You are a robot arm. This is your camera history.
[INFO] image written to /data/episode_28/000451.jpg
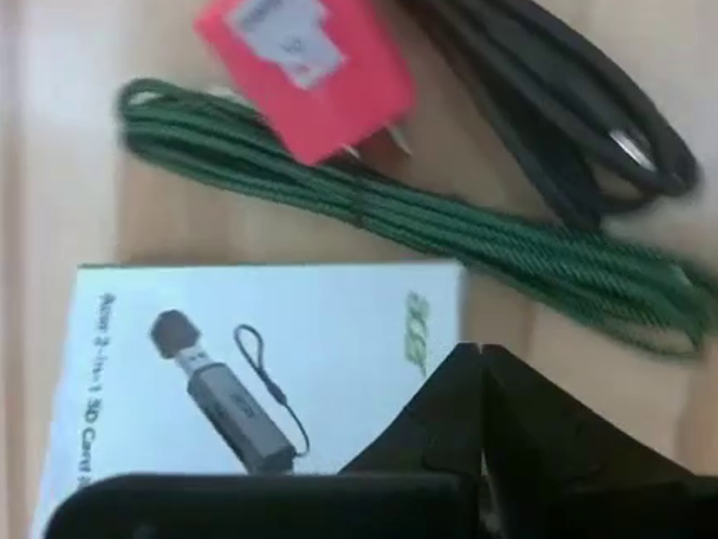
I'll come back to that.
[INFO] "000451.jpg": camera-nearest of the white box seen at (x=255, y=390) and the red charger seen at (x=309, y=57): The red charger
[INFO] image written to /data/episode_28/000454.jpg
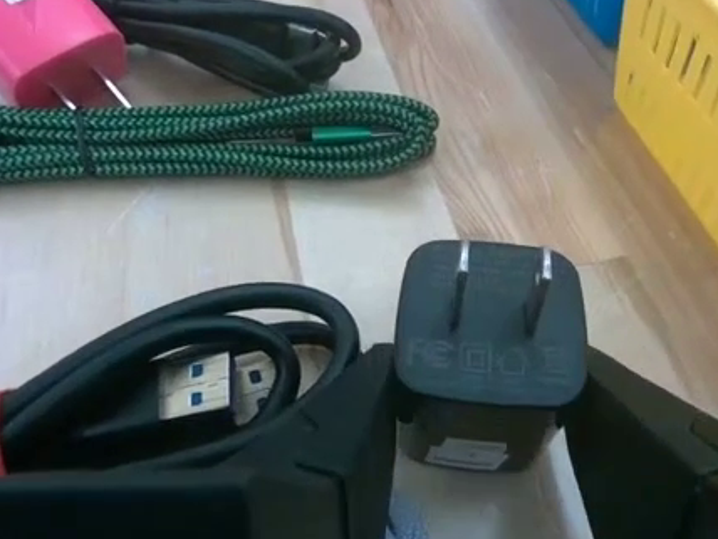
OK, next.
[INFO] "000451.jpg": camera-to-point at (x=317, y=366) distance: 14.7cm
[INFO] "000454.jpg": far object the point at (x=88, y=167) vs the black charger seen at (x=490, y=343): The point at (x=88, y=167)
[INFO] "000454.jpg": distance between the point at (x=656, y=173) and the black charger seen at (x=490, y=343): 11.8cm
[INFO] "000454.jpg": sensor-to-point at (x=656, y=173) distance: 16.8cm
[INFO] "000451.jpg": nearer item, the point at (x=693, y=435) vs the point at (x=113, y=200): The point at (x=693, y=435)
